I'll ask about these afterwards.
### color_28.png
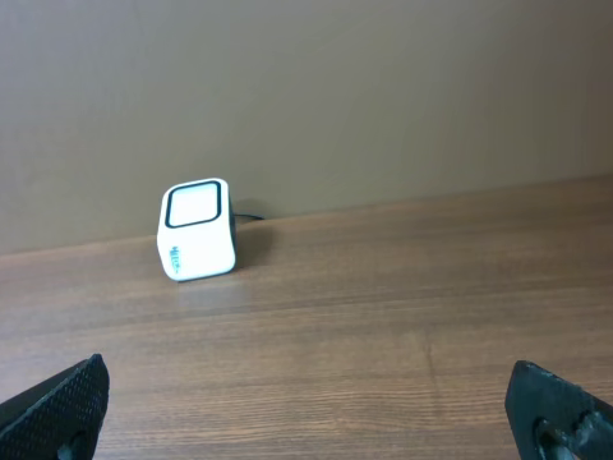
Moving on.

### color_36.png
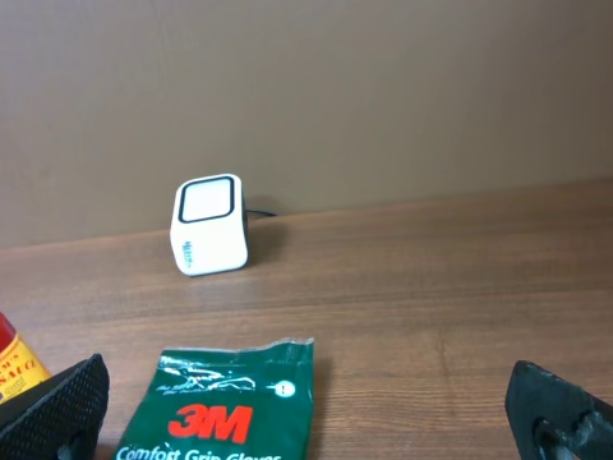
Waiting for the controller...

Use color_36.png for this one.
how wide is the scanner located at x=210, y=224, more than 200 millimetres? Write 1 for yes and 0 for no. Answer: 0
